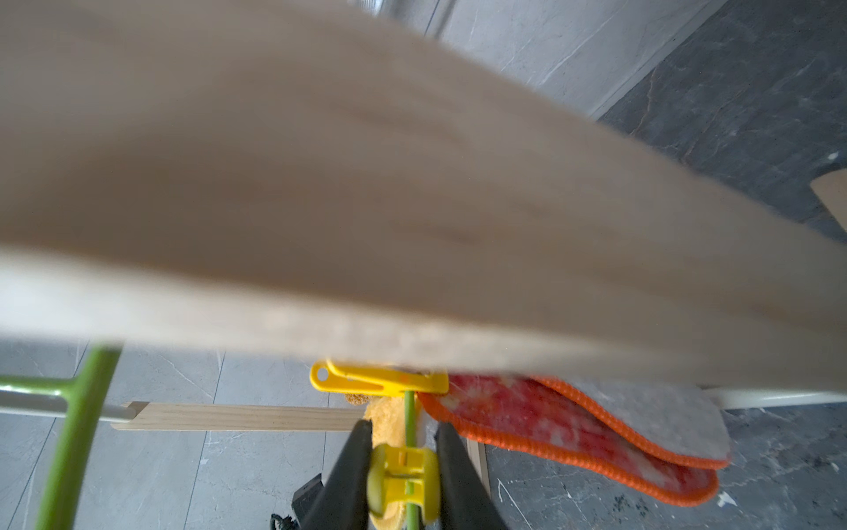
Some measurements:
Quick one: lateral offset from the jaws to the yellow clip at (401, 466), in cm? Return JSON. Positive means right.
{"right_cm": -0.3}

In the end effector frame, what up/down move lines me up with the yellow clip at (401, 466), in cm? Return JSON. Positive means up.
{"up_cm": -1.1}

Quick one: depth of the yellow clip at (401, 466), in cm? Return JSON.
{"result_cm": 9.7}

